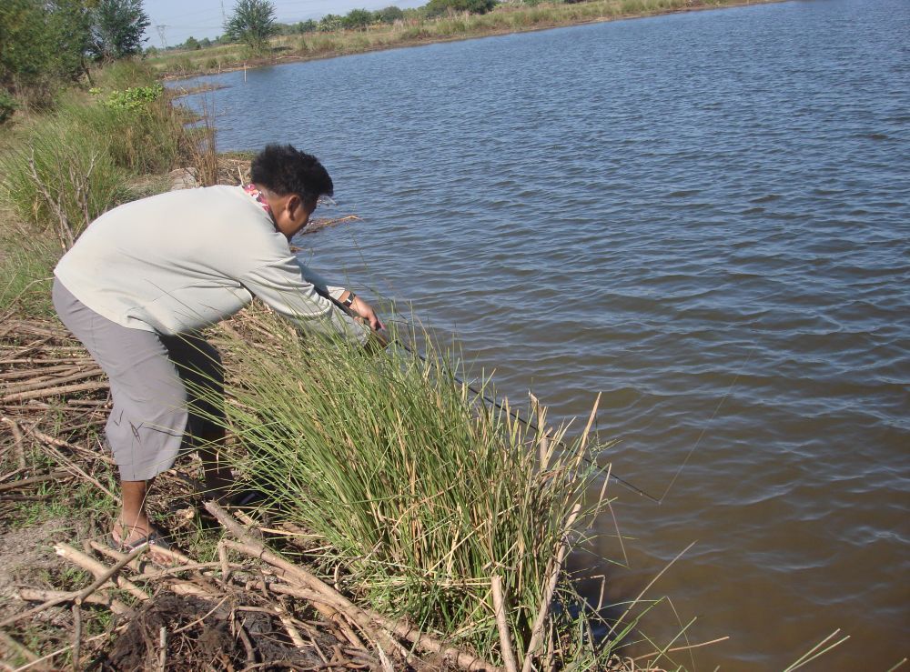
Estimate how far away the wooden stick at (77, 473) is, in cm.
344.0
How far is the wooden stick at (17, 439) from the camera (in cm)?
363.1
